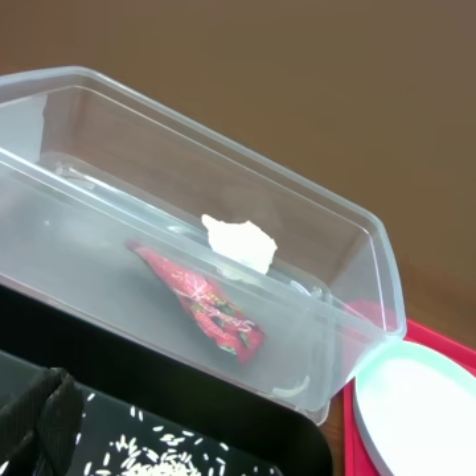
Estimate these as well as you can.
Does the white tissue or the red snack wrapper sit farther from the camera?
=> The white tissue
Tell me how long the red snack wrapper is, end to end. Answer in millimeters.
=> Approximately 95 millimetres
